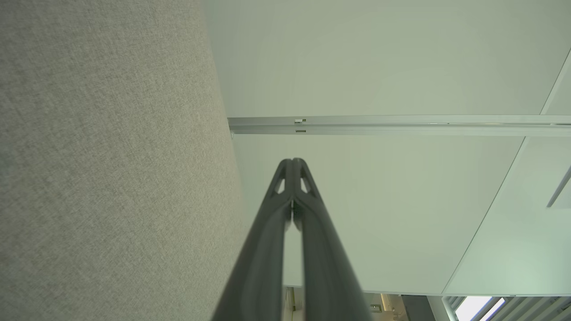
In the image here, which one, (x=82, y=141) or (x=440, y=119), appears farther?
(x=440, y=119)

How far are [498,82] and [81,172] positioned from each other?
2.896ft

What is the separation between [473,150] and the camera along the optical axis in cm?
70.2

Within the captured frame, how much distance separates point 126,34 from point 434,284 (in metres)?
1.425

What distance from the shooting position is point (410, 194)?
803 mm

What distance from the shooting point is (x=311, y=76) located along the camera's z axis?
0.611m

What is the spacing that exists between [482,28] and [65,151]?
805 mm

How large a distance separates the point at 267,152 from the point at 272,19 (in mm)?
403

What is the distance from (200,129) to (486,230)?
1.134m

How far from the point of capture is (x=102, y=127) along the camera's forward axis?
0.485 feet

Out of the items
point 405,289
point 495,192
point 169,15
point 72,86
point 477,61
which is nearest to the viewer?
point 72,86

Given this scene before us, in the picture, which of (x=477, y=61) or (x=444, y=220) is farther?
(x=444, y=220)

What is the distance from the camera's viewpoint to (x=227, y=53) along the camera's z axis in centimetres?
59.1

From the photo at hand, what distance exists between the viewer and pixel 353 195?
2.707ft

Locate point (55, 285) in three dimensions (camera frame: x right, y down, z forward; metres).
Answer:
(-0.137, 0.076, 0.118)

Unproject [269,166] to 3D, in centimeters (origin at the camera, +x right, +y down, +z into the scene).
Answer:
(-6.6, 4.2, 80.2)

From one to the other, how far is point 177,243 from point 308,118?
539 millimetres

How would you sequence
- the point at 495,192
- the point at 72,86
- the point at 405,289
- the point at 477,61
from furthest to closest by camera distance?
the point at 405,289, the point at 495,192, the point at 477,61, the point at 72,86

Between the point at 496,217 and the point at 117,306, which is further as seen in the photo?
the point at 496,217

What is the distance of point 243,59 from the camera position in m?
0.598

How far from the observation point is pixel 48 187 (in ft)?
0.379

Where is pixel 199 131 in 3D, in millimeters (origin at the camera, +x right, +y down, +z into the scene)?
(-114, -31, 282)

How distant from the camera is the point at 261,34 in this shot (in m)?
0.560
